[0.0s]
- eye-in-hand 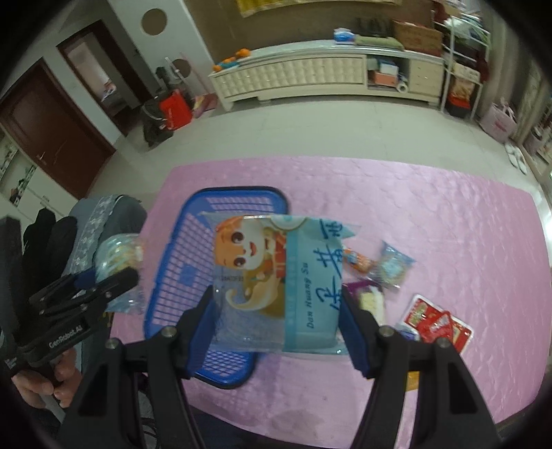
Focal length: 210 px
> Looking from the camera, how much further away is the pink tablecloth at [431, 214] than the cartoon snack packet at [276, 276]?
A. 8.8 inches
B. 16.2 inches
A
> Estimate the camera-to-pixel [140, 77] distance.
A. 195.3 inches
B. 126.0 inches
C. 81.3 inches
C
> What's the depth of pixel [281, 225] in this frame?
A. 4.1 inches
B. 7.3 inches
A
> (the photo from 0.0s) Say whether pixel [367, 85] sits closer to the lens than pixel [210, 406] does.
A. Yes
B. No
B
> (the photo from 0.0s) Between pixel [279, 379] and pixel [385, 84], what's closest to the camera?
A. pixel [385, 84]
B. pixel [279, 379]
B
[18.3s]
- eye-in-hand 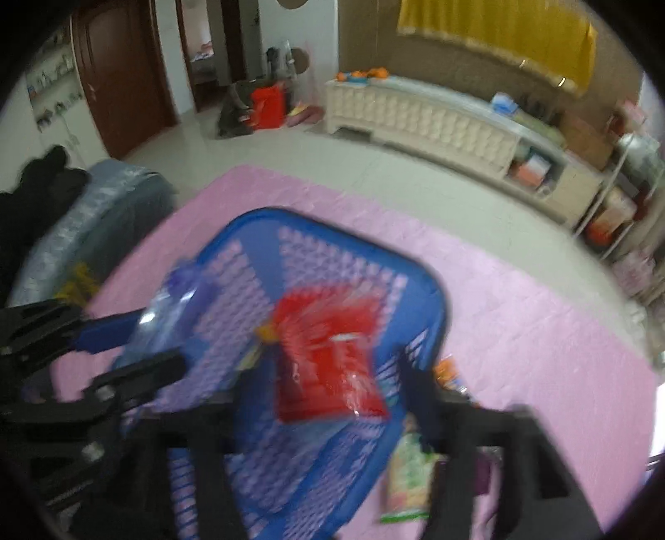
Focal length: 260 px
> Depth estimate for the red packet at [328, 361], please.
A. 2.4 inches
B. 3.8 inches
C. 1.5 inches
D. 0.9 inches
B
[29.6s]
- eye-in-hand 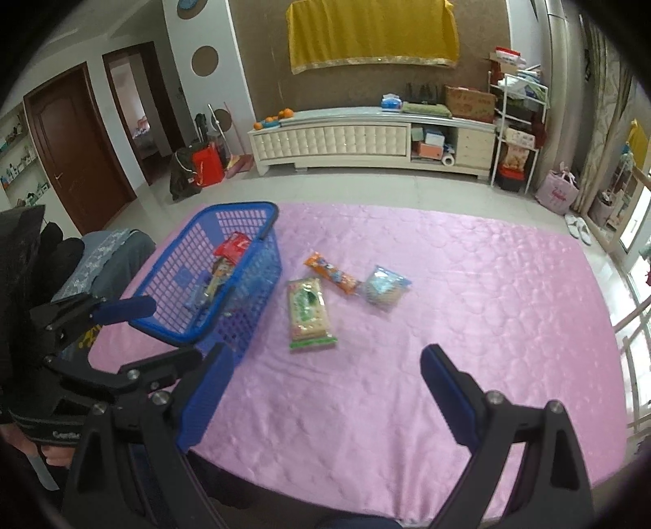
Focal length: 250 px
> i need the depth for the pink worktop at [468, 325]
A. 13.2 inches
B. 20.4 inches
A
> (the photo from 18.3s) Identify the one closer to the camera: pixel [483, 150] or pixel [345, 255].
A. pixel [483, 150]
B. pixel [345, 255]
B
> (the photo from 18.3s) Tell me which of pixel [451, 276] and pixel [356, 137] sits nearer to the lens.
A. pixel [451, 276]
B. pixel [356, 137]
A
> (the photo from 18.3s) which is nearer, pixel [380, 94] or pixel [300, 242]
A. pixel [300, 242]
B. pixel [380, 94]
A
